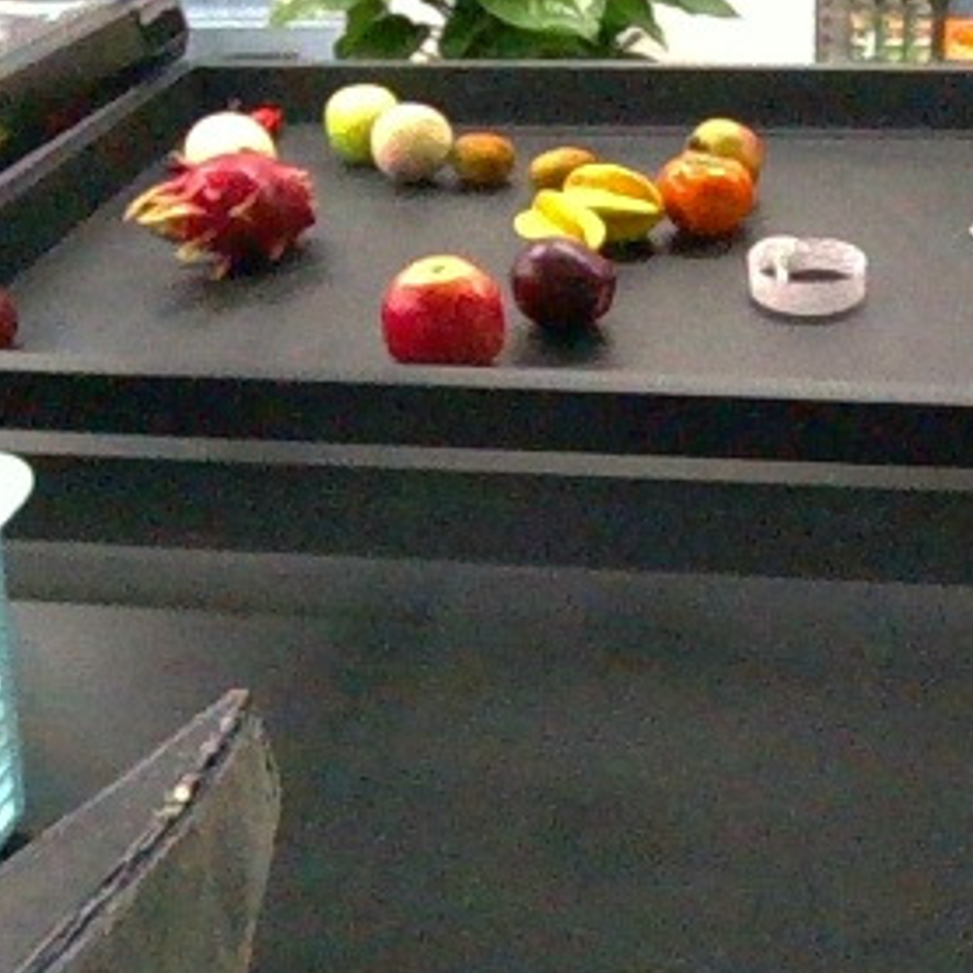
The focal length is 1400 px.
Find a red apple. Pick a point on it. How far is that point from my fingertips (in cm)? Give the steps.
Where the fingertips would meet: at (807, 725), depth ≈ 10.0 cm
Red apple: at (442, 306), depth ≈ 103.1 cm
Forward = object depth − fingertip depth = 103.1 − 10.0 = 93.1 cm
Right of the fingertips ≈ -19.6 cm
Down from the fingertips ≈ -10.1 cm
Straight-line distance = √(forward² + right² + down²) = √(93.1² + (-19.6)² + (-10.1)²) = 95.7 cm
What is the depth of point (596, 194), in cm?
123.8
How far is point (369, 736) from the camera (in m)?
0.72
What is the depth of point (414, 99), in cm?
153.2
